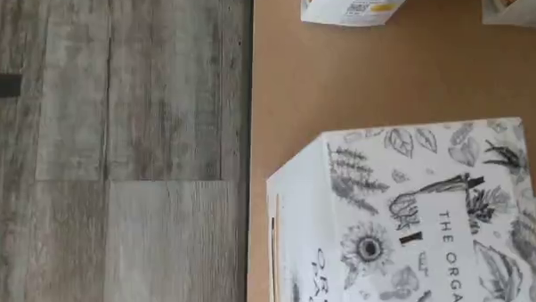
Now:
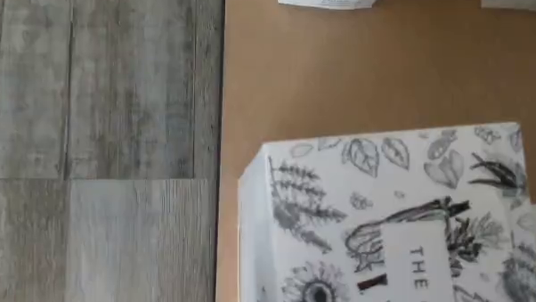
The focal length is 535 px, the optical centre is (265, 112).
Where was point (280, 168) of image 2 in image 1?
[336, 151]
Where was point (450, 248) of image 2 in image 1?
[470, 212]
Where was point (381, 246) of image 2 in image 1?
[416, 210]
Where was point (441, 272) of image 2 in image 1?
[464, 230]
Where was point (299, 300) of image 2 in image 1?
[354, 251]
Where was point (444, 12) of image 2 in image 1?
[449, 28]
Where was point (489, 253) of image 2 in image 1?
[500, 216]
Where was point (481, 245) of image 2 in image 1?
[493, 210]
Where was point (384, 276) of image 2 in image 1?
[419, 233]
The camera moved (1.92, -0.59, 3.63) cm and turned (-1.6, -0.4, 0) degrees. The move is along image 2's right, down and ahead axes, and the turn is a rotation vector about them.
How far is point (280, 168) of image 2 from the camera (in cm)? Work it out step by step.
Match in image 1: (336, 151)
Lens distortion: small
With the camera's turn undone = (336, 151) rotated by (1.6, 0.4, 0) degrees = (340, 136)
Disparity in x = 340 - 280 = 60 px
Pixels from centre = 340 - 265 = 75 px
Depth = (focal length * move right - pixels from centre * move ahead) / disparity = (535 * 1.92 - 75 * 3.63) / 60 = (1027.2 - 272.25) / 60 = 754.95 / 60 = 12.6 cm
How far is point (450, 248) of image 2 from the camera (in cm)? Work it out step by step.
Match in image 1: (470, 212)
Lens distortion: small
With the camera's turn undone = (470, 212) rotated by (1.6, 0.4, 0) degrees = (473, 197)
Disparity in y = 197 - 248 = -51 px
Pixels from centre = 197 - 112 = 85 px
Depth = (focal length * move down - pixels from centre * move ahead) / disparity = (535 * (-0.59) - 85 * 3.63) / (-51) = (-315.65 - 308.55) / (-51) = -624.2 / (-51) = 12.2 cm
